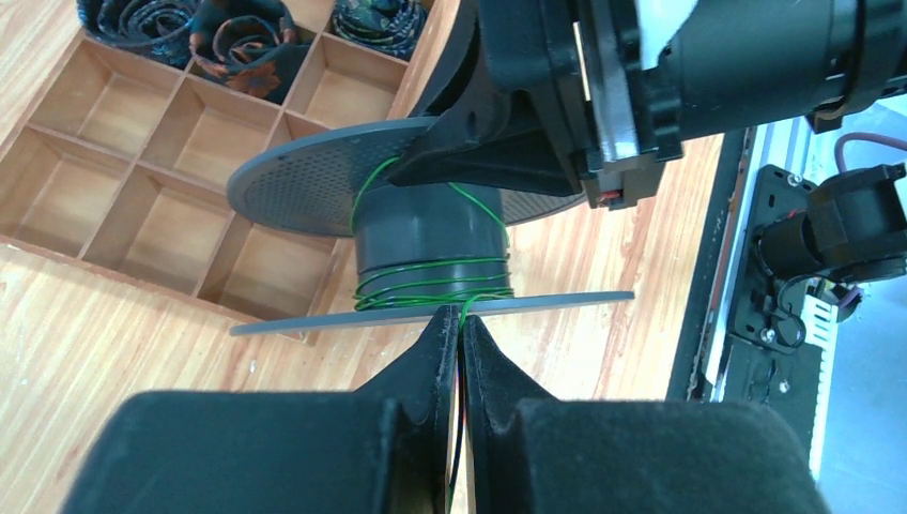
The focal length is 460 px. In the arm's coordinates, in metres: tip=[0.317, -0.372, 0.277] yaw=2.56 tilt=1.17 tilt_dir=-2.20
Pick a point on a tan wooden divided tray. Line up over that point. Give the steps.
Tan wooden divided tray: pixel (92, 197)
Where the gripper would land: (423, 370)
Gap right in the picture ≈ -0.286 m
Gap up in the picture ≈ 0.131 m
Picture right, in the arm's axes = (cos(yaw), sin(yaw)) = (cos(2.56), sin(2.56)) = (-0.836, 0.549)
Picture up, in the arm's axes = (-sin(yaw), cos(yaw)) = (-0.549, -0.836)
Move = gap right × picture right + gap up × picture up = -0.286 × (-0.836, 0.549) + 0.131 × (-0.549, -0.836) = (0.167, -0.267) m
Target = tip + move = (0.317, -0.372) + (0.167, -0.267) = (0.484, -0.639) m
Length of the move = √(0.167² + (-0.267)²) = 0.315 m
Lined up already (within 0.02 m)? 0.315 ≥ 0.02, so no
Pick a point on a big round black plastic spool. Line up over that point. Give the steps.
Big round black plastic spool: pixel (294, 187)
Where the gripper would land: (423, 370)
Gap right in the picture ≈ -0.069 m
Gap up in the picture ≈ 0.062 m
Picture right, in the arm's axes = (cos(yaw), sin(yaw)) = (cos(2.56), sin(2.56)) = (-0.836, 0.549)
Picture up, in the arm's axes = (-sin(yaw), cos(yaw)) = (-0.549, -0.836)
Move = gap right × picture right + gap up × picture up = -0.069 × (-0.836, 0.549) + 0.062 × (-0.549, -0.836) = (0.024, -0.090) m
Target = tip + move = (0.317, -0.372) + (0.024, -0.090) = (0.341, -0.462) m
Length of the move = √(0.024² + (-0.090)²) = 0.093 m
Lined up already (within 0.02 m)? 0.093 ≥ 0.02, so no
